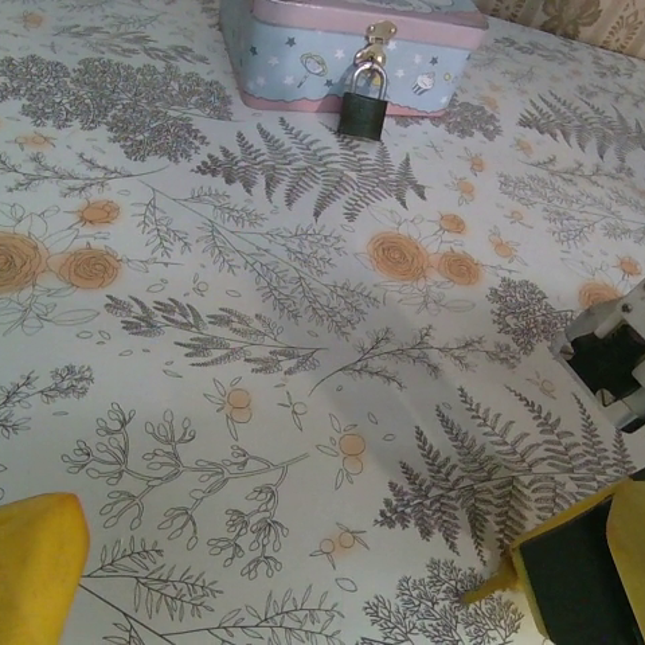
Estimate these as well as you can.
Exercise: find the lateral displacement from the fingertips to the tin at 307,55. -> Left: 23mm
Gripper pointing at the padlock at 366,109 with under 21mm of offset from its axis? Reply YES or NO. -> NO
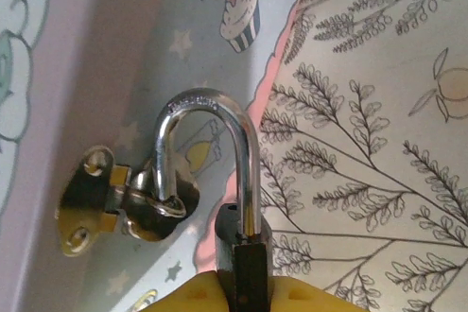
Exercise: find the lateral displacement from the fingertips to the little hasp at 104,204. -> Left: 30mm
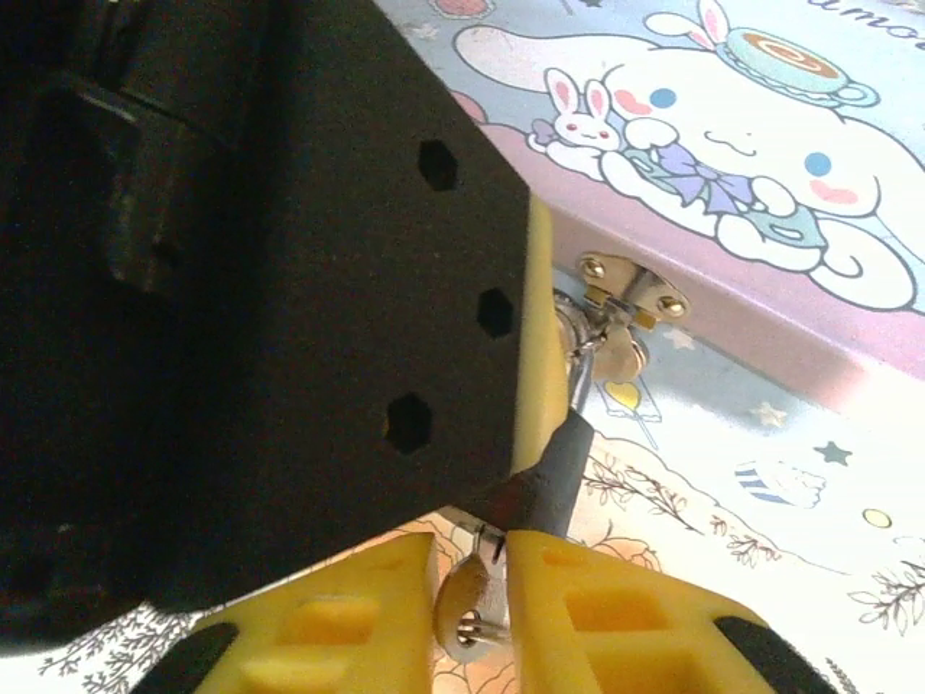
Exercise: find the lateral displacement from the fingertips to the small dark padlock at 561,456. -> Right: 16mm
